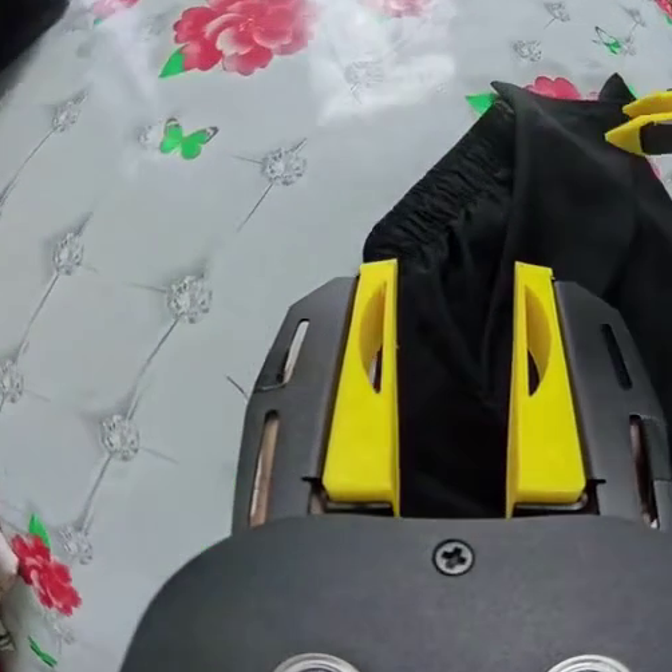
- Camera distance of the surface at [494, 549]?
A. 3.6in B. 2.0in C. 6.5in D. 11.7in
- B. 2.0in
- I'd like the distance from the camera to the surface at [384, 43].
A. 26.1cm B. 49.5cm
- A. 26.1cm
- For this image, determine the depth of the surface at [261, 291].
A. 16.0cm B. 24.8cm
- B. 24.8cm
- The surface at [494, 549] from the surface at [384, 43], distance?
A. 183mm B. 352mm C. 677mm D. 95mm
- B. 352mm
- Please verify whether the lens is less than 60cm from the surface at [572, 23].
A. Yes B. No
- A. Yes
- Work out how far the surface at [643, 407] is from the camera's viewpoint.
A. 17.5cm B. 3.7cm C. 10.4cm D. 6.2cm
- D. 6.2cm
